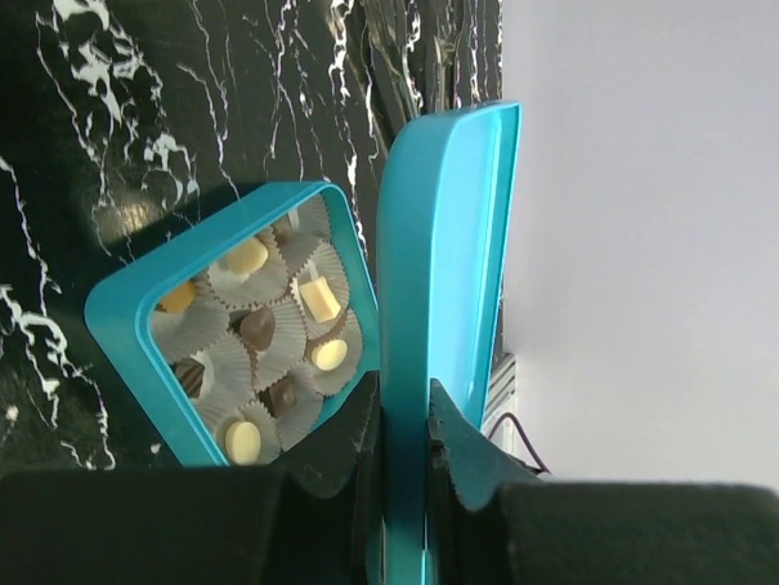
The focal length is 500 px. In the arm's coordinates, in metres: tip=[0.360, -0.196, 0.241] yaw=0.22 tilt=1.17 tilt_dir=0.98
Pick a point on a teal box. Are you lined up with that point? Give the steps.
Teal box: at (119, 316)
Spot straight below the gripper: (34, 308)
Gap right in the image: about 0.024 m
Gap up in the image: about -0.004 m
Image right, in the arm's axes = (cos(yaw), sin(yaw)) = (cos(0.22), sin(0.22)) = (0.976, 0.218)
Image up, in the arm's axes = (-sin(yaw), cos(yaw)) = (-0.218, 0.976)
Move = gap right * image right + gap up * image up = 0.024 * (0.976, 0.218) + (-0.004) * (-0.218, 0.976) = (0.024, 0.001) m
Target = tip + move = (0.360, -0.196) + (0.024, 0.001) = (0.384, -0.195) m
Length of the move = sqrt(0.024^2 + 0.001^2) = 0.024 m
Lined up (within 0.02 m)? 0.024 >= 0.02, so no
